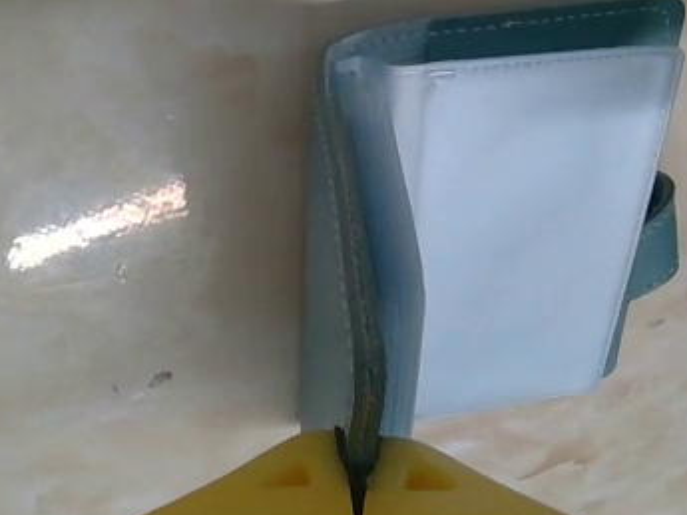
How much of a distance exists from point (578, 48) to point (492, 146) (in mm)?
27

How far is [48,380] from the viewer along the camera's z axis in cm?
16.9

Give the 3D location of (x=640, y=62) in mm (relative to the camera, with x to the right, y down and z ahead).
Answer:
(57, -37, 146)

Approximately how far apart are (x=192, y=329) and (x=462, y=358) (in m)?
0.061

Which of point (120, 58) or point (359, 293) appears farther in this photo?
point (120, 58)

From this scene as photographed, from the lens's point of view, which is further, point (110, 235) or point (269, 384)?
point (269, 384)

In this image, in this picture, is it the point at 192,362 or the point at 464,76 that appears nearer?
the point at 464,76

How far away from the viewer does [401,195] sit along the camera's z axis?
0.145 metres

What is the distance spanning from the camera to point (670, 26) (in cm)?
15.9

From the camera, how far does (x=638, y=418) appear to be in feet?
0.806

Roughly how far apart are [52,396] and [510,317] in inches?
3.99

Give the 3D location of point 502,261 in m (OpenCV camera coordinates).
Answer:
(0.034, 0.001, 0.166)

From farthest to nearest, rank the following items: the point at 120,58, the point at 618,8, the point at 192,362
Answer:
the point at 192,362 > the point at 618,8 > the point at 120,58

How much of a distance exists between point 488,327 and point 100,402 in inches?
3.45

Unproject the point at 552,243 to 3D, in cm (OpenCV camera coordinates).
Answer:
(4.4, -0.3, 16.6)

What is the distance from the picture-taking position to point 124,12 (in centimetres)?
13.2

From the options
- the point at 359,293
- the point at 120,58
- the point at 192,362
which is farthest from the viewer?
the point at 192,362

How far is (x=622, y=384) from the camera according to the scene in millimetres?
234

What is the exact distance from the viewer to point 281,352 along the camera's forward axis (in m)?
0.185

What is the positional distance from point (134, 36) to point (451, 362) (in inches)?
3.90

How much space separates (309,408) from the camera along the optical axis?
0.189 m

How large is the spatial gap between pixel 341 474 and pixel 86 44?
0.292ft

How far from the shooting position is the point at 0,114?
5.31 inches
